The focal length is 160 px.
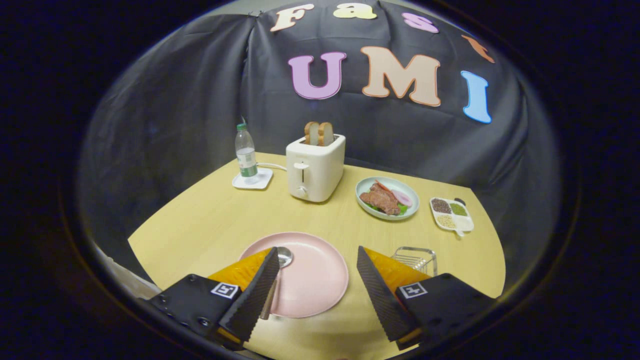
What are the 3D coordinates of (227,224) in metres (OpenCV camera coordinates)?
(-0.261, 0.119, 0.380)

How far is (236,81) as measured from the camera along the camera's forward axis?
669mm

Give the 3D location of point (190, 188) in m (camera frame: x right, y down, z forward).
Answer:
(-0.542, 0.010, 0.508)

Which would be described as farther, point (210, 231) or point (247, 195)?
point (247, 195)

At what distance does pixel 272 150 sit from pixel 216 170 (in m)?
0.36

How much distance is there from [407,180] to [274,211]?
0.51 meters

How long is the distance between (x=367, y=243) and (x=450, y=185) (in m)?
0.53

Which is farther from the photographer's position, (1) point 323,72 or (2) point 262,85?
(2) point 262,85

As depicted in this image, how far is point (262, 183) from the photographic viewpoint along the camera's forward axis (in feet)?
1.79

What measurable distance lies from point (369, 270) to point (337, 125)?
2.369 feet

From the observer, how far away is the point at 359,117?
652mm

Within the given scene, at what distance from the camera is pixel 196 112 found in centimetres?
59.5

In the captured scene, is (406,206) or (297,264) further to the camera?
(406,206)

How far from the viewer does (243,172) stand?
0.52 meters

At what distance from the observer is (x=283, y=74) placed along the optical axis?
2.053ft

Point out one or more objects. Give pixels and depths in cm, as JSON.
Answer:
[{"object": "table", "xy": [200, 220], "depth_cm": 37.6}]

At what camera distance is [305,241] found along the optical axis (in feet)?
1.10

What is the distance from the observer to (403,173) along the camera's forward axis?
71.3cm
